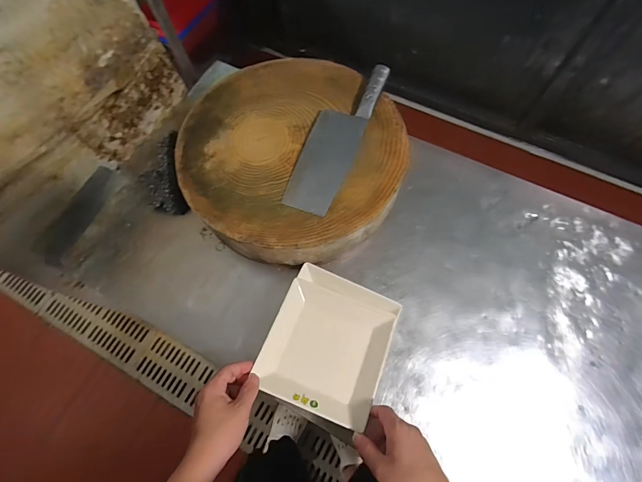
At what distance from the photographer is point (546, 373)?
56.9 centimetres

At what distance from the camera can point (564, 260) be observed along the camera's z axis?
0.624 meters

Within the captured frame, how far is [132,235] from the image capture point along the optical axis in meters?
0.695

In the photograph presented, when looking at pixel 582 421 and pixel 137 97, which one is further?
pixel 137 97

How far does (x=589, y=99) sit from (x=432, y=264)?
1379mm

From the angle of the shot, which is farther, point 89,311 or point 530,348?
point 89,311

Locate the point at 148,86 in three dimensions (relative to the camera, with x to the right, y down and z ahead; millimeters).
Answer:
(-369, -328, 726)

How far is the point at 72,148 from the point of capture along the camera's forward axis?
0.631m

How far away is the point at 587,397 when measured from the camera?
21.79 inches

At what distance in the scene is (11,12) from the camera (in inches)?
18.97

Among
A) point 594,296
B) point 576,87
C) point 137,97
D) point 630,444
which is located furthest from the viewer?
point 576,87

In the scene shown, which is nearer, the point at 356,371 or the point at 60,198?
the point at 356,371

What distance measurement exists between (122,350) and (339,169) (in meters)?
1.332

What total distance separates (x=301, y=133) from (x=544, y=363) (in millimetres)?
587

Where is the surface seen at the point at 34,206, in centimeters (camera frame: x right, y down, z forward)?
(-51.7, -6.3, 61.5)

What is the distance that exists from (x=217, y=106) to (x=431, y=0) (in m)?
1.358

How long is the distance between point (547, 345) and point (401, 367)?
252 millimetres

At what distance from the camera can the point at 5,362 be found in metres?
1.488

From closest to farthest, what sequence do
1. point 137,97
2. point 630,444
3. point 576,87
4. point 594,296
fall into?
point 630,444 → point 594,296 → point 137,97 → point 576,87

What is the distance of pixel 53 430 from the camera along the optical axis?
135.9 cm

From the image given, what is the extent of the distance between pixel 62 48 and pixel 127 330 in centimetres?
119.4

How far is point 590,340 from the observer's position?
58.8 cm

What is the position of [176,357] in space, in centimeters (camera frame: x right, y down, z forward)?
(-59.7, 48.1, 140.9)
